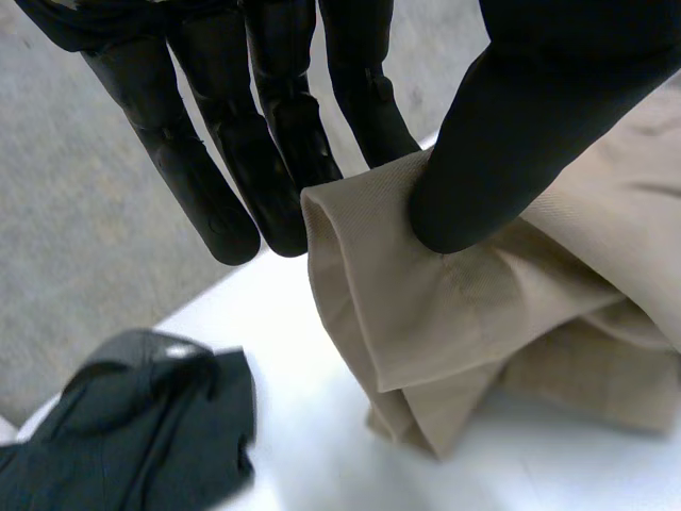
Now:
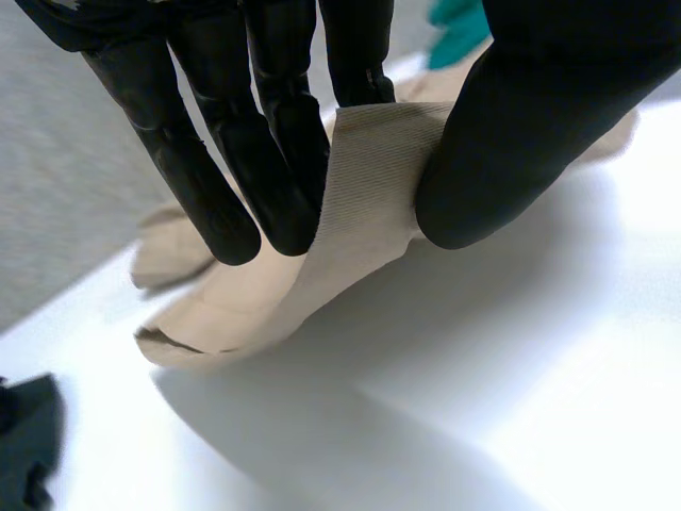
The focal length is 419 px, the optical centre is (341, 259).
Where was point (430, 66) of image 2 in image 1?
hidden
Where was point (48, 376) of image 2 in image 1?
[242, 351]
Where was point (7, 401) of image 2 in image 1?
[212, 367]
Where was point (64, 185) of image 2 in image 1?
hidden
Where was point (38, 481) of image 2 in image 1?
[244, 448]
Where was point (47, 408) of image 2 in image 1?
[244, 381]
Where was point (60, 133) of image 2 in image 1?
hidden
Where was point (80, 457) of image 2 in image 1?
[272, 433]
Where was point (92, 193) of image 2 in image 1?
hidden
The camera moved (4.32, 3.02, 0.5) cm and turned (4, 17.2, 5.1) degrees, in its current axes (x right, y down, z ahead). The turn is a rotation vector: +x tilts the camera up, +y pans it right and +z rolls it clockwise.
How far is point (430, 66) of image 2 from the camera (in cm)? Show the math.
Same point in image 1: hidden, so can't triangulate
Depth ≈ 66.4 cm
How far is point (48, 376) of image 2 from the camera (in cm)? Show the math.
Same point in image 1: (242, 351)
Lens distortion: small
Without the rotation = (242, 351) rotated by (-4, -17.2, -5.1) degrees = (103, 412)
Parallax in x = 103 - 48 = 55 px
Pixels from centre = 103 - 341 = -238 px
Depth = (focal length * move right - pixels from centre * move ahead) / parallax = (419 * 4.32 - (-238) * 0.5) / 55 = (1810.08 - (-119)) / 55 = 1929.08 / 55 = 35.1 cm
